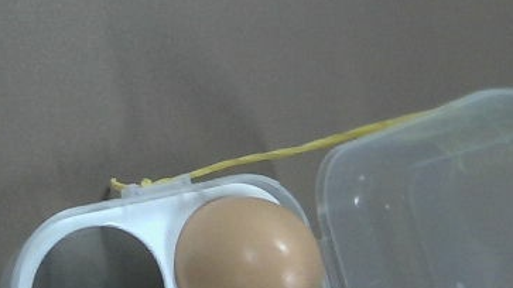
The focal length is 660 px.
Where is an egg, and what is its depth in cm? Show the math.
Location: (249, 267)
Opposite edges: (177, 246), (318, 284)
Apparent size = sqrt((318 - 177)^2 + (284 - 246)^2) = 146 px
Physical size ≈ 4.3 cm
Depth = focal length * physical size / apparent size = 660 * 4.3 / 146 = 19.4 cm
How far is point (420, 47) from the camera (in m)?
0.324
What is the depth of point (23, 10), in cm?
24.3
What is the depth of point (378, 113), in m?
0.299
